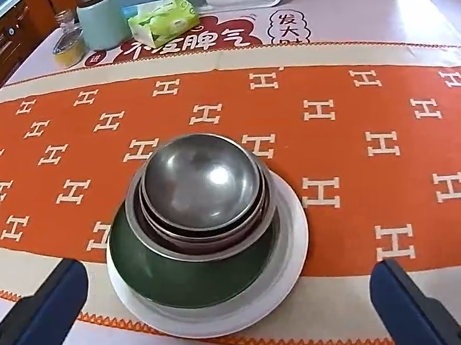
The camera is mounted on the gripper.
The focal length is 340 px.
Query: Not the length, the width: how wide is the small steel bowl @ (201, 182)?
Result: Approx. 114 mm
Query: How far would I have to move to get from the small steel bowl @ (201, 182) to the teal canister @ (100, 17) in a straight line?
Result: Approx. 561 mm
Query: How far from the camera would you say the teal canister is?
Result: Approx. 670 mm
